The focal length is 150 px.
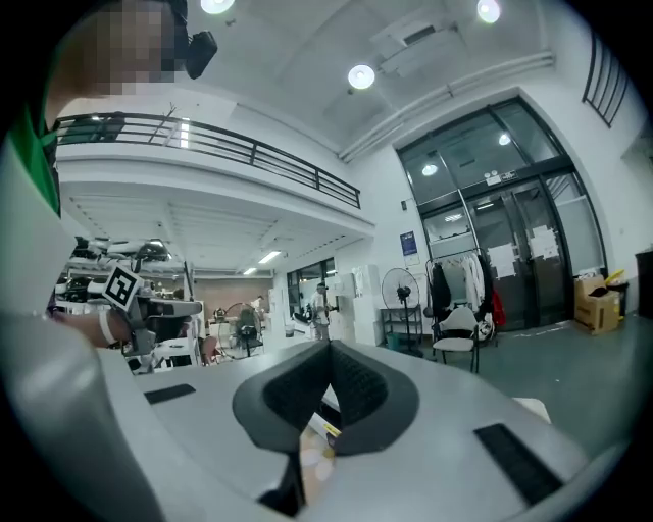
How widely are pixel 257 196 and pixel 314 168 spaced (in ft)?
5.801

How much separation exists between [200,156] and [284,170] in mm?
1501

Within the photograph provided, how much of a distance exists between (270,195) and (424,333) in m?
3.727

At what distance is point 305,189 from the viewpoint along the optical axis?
229.8cm

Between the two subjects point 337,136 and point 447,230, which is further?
point 337,136

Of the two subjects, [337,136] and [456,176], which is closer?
[456,176]

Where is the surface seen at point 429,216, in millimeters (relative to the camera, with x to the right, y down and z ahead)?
(2211, -1074, 2983)

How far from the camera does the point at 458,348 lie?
123.2 centimetres

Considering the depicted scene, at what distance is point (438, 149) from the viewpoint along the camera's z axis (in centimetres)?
277.5

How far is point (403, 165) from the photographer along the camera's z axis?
11.170 ft

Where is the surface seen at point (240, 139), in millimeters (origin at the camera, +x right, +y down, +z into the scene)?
(-1545, -2200, 2025)

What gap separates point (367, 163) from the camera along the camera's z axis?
3.892 meters

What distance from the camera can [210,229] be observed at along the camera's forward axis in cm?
277.6

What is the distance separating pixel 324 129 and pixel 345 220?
3368 mm

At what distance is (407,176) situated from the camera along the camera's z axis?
329.9cm

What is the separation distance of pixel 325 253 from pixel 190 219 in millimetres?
3706

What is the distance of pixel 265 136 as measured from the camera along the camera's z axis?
101.35 inches

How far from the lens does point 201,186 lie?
1.400 meters

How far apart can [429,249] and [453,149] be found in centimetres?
254.9

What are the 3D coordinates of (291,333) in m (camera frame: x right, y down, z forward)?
(-1.426, 2.610, 5.479)
